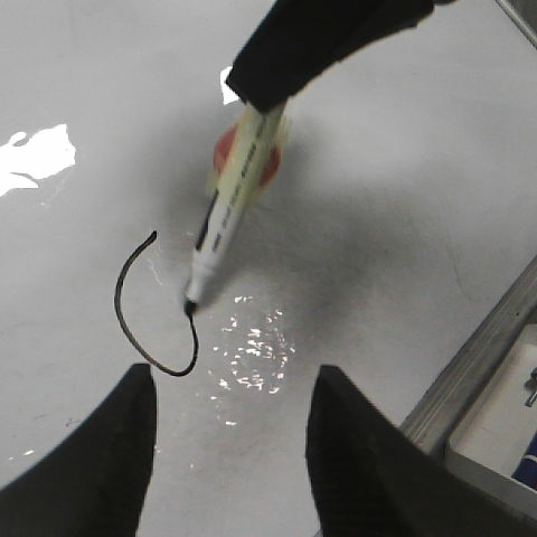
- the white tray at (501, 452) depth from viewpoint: 46 centimeters
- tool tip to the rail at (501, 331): 28 centimeters
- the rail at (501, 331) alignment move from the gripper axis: 17 centimeters to the right; 10 centimeters down
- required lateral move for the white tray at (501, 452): right
